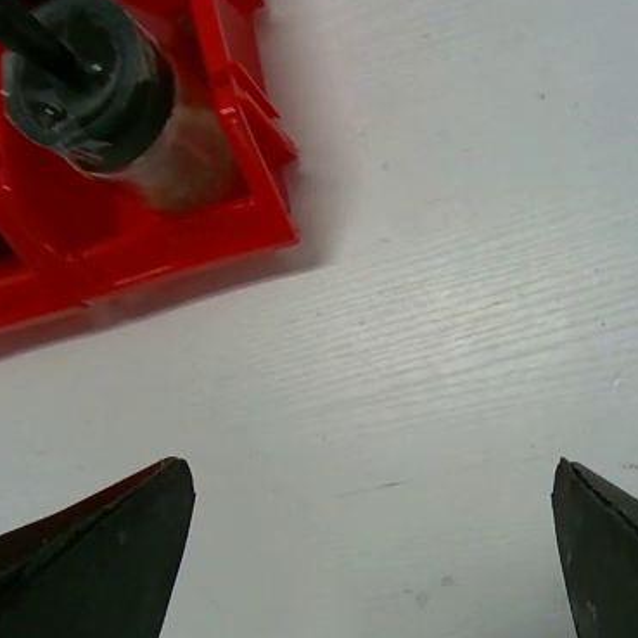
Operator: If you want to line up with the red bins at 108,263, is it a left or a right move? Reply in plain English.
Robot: In the photo, the red bins at 108,263 is found to the left of the gripper.
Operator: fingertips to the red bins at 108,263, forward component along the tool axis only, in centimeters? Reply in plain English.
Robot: Projected onto the approach axis, the distance from the fingertips to the red bins at 108,263 comes to 17.1 cm.
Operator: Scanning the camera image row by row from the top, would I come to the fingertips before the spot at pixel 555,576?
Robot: Yes.
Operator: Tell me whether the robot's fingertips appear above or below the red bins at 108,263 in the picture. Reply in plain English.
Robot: In the picture, the robot's fingertips are below the red bins at 108,263.
